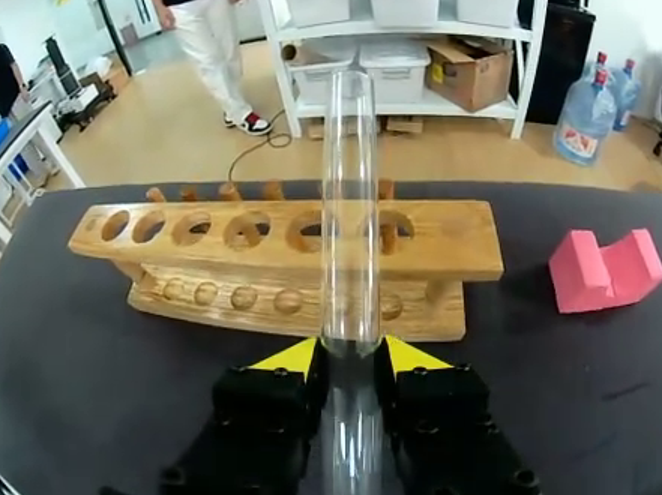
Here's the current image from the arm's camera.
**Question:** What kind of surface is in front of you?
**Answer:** It is a dark, smooth tabletop.

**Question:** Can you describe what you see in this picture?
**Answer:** My gripper is holding a clear glass tube in front of a wooden rack on a dark table, with a pink block to the right and white shelves, water bottles and a person's legs in the background.

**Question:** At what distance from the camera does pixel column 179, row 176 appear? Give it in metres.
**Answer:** 1.60 m

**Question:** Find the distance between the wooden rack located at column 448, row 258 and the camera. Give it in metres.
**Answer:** 0.11 m

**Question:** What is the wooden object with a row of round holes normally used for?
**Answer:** It is normally used to hold test tubes upright.

